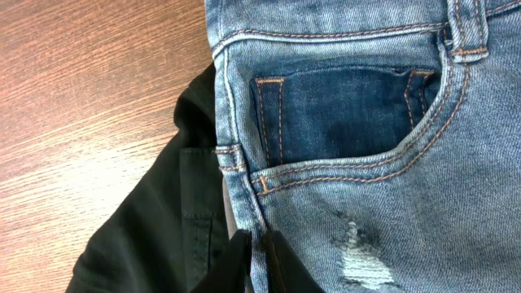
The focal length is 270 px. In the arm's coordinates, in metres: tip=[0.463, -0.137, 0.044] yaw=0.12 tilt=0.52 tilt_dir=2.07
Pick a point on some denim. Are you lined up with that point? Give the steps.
Denim: at (368, 86)
Going straight down, the gripper lands at: (261, 236)
Error right in the picture ≈ 0.043 m
Error up in the picture ≈ 0.060 m
Picture right, in the arm's axes = (cos(yaw), sin(yaw)) = (cos(0.12), sin(0.12)) = (0.993, 0.120)
Picture up, in the arm's axes = (-sin(yaw), cos(yaw)) = (-0.120, 0.993)
Move = error right * picture right + error up * picture up = 0.043 * (0.993, 0.120) + 0.060 * (-0.120, 0.993) = (0.035, 0.065) m
Goal = tip + move = (0.463, -0.137) + (0.035, 0.065) = (0.498, -0.072) m
Length of the move = sqrt(0.035^2 + 0.065^2) = 0.074 m
Lined up (within 0.02 m)? 0.074 >= 0.02, so no
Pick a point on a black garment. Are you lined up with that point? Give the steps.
Black garment: at (156, 247)
Going straight down, the gripper lands at: (261, 236)
Error right in the picture ≈ -0.070 m
Error up in the picture ≈ -0.022 m
Picture right, in the arm's axes = (cos(yaw), sin(yaw)) = (cos(0.12), sin(0.12)) = (0.993, 0.120)
Picture up, in the arm's axes = (-sin(yaw), cos(yaw)) = (-0.120, 0.993)
Move = error right * picture right + error up * picture up = -0.070 * (0.993, 0.120) + (-0.022) * (-0.120, 0.993) = (-0.067, -0.030) m
Goal = tip + move = (0.463, -0.137) + (-0.067, -0.030) = (0.396, -0.167) m
Length of the move = sqrt((-0.067)^2 + (-0.030)^2) = 0.073 m
Lined up (within 0.02 m)? 0.073 >= 0.02, so no
